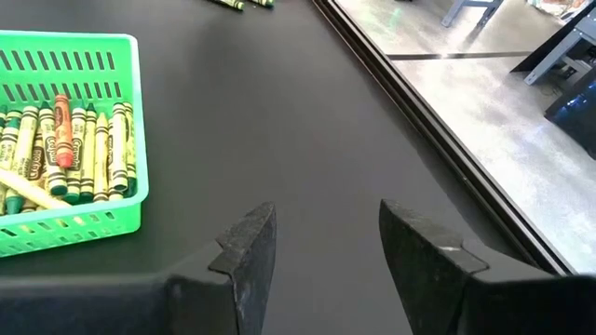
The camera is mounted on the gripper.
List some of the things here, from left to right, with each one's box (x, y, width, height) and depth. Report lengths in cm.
green plastic basket: [0, 31, 148, 226], 23.5 cm
yellow crayon: [0, 168, 71, 41], 17.4 cm
yellow crayon: [6, 106, 33, 108], 18.9 cm
yellow crayon: [21, 127, 25, 85], 19.6 cm
yellow crayon: [39, 101, 28, 94], 18.0 cm
red crayon: [54, 95, 20, 73], 18.9 cm
yellow crayon: [64, 107, 23, 97], 22.4 cm
yellow crayon: [79, 103, 18, 100], 19.5 cm
yellow crayon: [93, 113, 15, 89], 20.2 cm
yellow crayon: [107, 118, 17, 83], 19.9 cm
yellow crayon: [109, 103, 19, 89], 20.0 cm
yellow crayon: [123, 102, 14, 95], 21.3 cm

